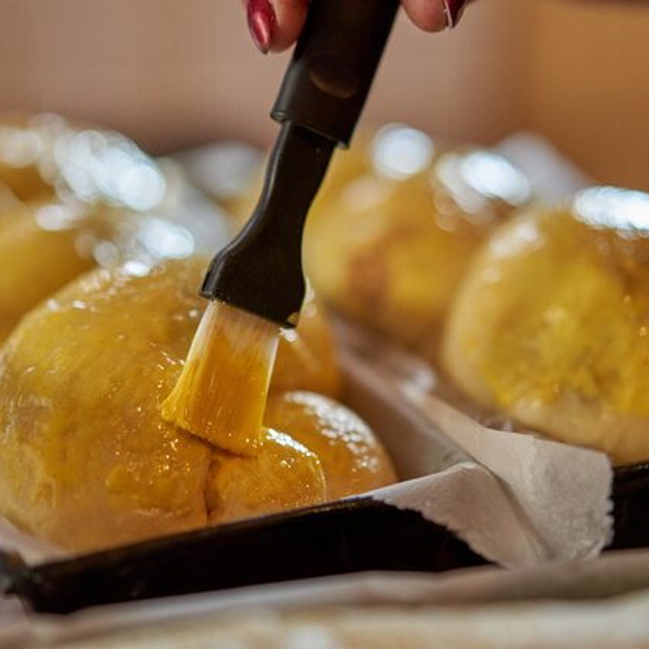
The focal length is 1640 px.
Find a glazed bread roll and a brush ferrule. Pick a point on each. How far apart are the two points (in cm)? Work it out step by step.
Glazed bread roll: pixel (115, 430), depth ≈ 47.7 cm
Brush ferrule: pixel (274, 234), depth ≈ 48.6 cm
Offset in the image plane ≈ 7.3 cm
Depth offset = 48.6 - 47.7 = 0.9 cm
Total distance = sqrt(offset in the image plane^2 + depth offset^2) = sqrt(7.3^2 + 0.9^2) = 7.4 cm
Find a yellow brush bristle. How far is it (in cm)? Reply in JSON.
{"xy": [226, 380], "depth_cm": 48.2}
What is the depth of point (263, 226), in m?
0.486
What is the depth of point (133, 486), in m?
0.468
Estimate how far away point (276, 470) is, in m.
0.488
